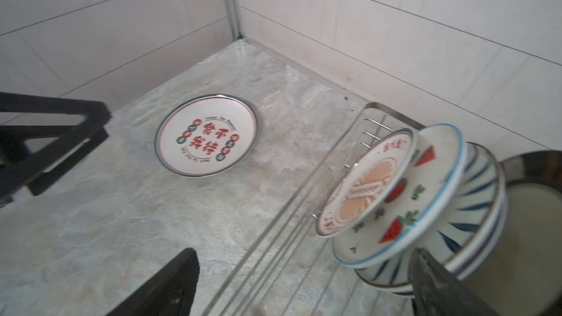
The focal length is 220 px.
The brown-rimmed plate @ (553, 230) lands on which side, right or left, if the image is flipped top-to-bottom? right
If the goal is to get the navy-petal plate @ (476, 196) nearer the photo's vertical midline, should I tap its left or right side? right
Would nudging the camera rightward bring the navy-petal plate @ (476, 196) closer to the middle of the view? yes
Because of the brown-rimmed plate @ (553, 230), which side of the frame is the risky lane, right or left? right
